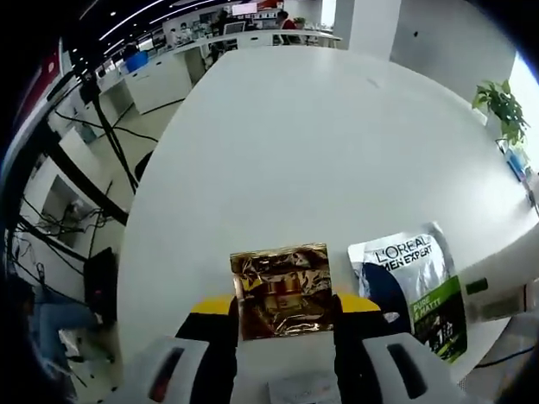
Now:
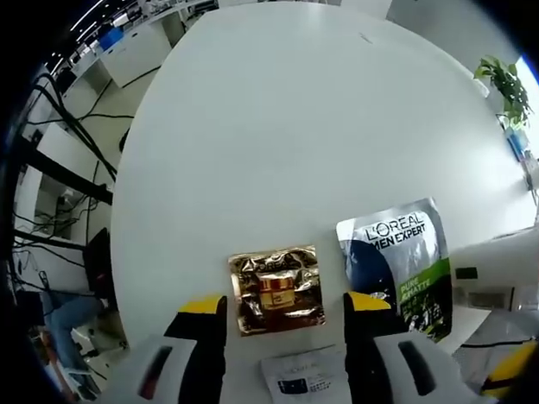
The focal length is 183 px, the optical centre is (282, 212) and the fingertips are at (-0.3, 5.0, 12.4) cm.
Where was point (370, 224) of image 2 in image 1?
[379, 247]
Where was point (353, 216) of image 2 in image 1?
[363, 240]
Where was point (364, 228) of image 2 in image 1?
[374, 251]
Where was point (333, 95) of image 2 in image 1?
[343, 133]
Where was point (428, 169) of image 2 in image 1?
[431, 197]
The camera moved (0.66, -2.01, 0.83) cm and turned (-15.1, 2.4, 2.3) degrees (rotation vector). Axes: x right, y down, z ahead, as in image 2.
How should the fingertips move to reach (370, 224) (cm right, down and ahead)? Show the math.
Match in image 1: (379, 247)
Lens distortion: too large to triangulate
Depth by eye ≈ 13.3 cm
Right of the camera ≈ 6.9 cm
Down from the camera ≈ 0.9 cm
From the fingertips = (right, down, depth) - fingertips = (6.9, 0.9, 13.3) - (-0.3, 5.0, 12.4) = (7.2, -4.1, 0.9) cm
Between the fingers? no
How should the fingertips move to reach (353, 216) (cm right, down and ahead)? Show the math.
Match in image 1: (363, 240)
Lens distortion: too large to triangulate
Depth by eye ≈ 13.6 cm
Right of the camera ≈ 5.6 cm
Down from the camera ≈ 0.3 cm
From the fingertips = (right, down, depth) - fingertips = (5.6, 0.3, 13.6) - (-0.3, 5.0, 12.4) = (5.9, -4.7, 1.2) cm
Between the fingers? no
